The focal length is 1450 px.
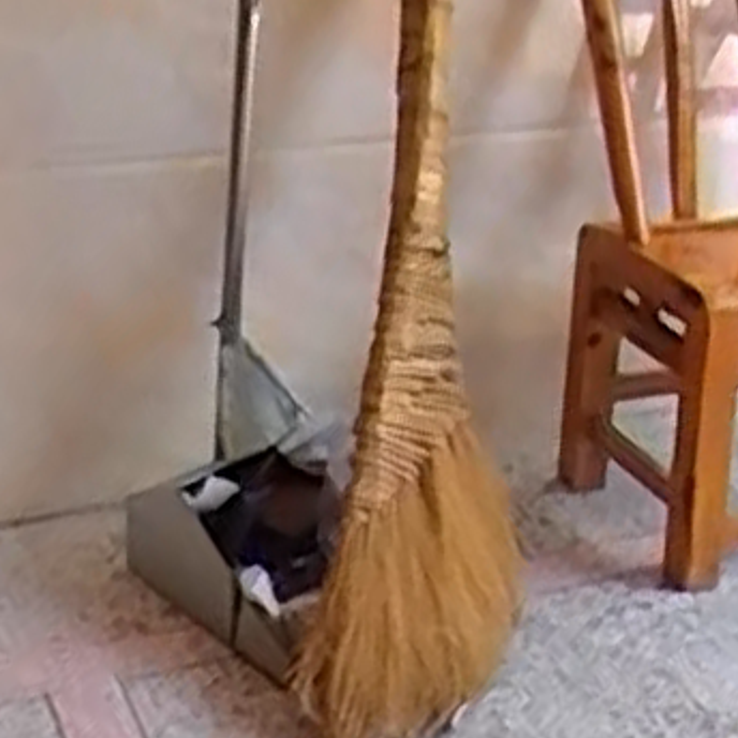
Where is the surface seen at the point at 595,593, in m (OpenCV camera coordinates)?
(0.229, 0.227, 1.458)

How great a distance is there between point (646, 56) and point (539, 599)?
2.047 feet

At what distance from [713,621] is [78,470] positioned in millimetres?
664

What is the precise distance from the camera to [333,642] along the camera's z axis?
48.74 inches

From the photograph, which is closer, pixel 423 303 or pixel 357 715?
pixel 357 715

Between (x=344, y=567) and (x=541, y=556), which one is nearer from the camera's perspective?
(x=344, y=567)

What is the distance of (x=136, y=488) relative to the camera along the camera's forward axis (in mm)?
1497

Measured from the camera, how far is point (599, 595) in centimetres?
145.6

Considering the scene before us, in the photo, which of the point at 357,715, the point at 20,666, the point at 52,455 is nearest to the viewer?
the point at 357,715

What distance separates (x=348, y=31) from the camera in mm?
1480

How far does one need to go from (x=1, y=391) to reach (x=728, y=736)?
80.0cm

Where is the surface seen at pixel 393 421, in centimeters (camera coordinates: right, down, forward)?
(2.3, 4.9, 135.1)

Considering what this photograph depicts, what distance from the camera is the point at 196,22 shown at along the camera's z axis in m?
1.366

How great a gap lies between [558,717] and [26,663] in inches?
19.59

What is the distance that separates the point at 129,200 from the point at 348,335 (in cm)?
25.6

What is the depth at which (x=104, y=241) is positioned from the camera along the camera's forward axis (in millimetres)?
1466

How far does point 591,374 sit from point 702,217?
24.1cm

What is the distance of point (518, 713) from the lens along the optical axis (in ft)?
4.194

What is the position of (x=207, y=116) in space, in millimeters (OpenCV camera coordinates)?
(-154, -240, 1390)

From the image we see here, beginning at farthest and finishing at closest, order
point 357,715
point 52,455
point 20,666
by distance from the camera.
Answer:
point 52,455
point 20,666
point 357,715

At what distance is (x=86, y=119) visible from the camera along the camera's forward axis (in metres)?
1.439

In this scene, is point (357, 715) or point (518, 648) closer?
point (357, 715)

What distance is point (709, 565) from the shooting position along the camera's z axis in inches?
56.72
